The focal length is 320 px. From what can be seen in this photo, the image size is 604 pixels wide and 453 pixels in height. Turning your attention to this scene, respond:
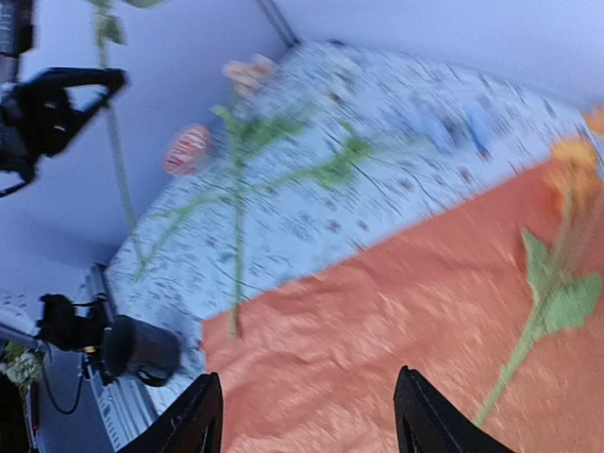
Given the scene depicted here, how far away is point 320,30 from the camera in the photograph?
0.620 metres

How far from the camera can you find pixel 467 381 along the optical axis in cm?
24.9

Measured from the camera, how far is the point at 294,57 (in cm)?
65.7

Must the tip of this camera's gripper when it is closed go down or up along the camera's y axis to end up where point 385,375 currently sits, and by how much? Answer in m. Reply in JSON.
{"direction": "down", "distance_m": 0.096}

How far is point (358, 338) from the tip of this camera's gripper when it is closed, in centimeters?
24.2

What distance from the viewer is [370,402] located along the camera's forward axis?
0.278 meters

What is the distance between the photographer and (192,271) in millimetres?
488

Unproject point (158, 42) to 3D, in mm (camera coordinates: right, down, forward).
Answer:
(-296, -370, 536)

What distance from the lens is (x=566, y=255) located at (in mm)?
249

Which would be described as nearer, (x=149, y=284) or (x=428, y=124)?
(x=428, y=124)

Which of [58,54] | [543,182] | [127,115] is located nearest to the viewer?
[543,182]

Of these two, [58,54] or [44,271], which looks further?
[44,271]

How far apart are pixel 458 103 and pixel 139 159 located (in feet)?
2.058

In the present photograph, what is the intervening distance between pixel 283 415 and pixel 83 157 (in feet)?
1.989

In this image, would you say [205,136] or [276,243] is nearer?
[276,243]

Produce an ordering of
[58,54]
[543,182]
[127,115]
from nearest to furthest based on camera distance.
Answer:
[543,182]
[58,54]
[127,115]

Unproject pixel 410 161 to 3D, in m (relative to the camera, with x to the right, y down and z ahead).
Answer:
(0.137, -0.081, 0.393)

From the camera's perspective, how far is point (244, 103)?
653mm

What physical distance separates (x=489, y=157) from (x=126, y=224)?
0.734 m

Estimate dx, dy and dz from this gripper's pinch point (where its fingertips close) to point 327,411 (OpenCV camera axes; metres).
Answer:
(0.022, 0.136, 0.194)

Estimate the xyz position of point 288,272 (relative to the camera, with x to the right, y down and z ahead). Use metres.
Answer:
(-0.019, 0.060, 0.404)

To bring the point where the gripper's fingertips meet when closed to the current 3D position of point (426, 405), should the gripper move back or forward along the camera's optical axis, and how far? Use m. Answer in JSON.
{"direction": "back", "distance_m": 0.022}

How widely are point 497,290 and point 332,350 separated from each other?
0.182 metres

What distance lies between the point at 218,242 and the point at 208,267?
43 millimetres

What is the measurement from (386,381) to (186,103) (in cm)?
65.2

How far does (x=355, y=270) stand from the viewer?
358 millimetres

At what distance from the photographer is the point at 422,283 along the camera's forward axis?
0.313m
